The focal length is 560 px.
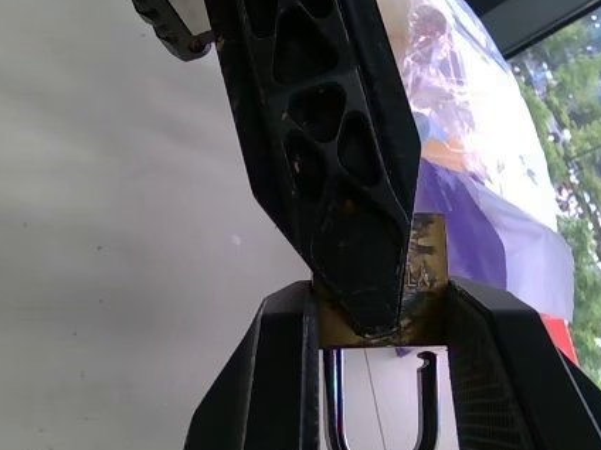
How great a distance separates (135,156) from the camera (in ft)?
0.769

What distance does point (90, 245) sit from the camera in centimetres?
19.8

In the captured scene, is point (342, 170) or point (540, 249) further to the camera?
point (540, 249)

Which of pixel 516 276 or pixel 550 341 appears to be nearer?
pixel 550 341

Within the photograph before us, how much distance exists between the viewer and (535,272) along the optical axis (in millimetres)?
345

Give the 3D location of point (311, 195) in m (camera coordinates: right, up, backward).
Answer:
(0.002, 0.005, -0.092)

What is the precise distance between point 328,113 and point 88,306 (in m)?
0.130

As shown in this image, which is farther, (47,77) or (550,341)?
(47,77)

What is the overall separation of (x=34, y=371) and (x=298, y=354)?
0.410 feet

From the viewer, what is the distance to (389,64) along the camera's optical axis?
91 millimetres

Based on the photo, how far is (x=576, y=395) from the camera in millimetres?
64

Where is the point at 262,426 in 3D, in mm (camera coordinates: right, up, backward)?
(-4, -23, -62)

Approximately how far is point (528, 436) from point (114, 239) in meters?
0.175

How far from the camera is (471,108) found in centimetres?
38.2

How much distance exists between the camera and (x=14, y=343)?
0.163 metres

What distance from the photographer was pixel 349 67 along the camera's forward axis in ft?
0.292

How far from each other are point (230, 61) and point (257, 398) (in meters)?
0.058

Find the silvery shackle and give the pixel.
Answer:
[380,416]

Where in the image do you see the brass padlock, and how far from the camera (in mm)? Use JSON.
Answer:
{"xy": [427, 261], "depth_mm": 95}
